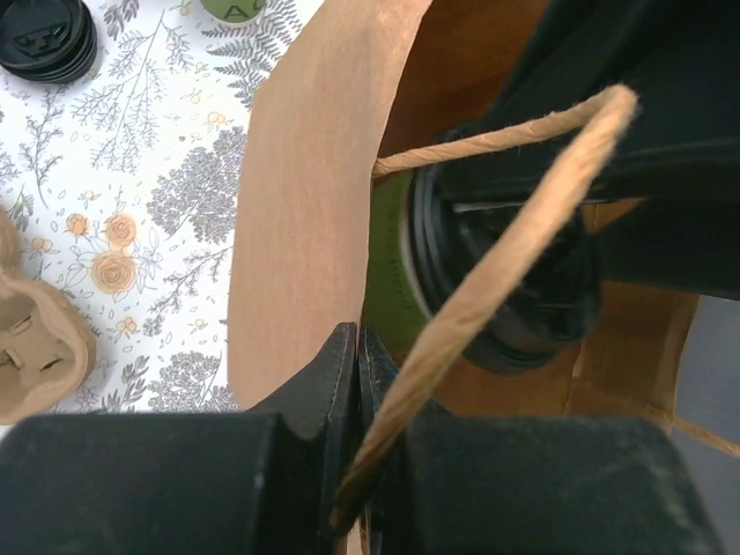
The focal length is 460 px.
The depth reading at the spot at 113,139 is seventeen inches.
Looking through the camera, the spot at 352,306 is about five inches away.
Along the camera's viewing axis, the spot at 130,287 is seventeen inches out.
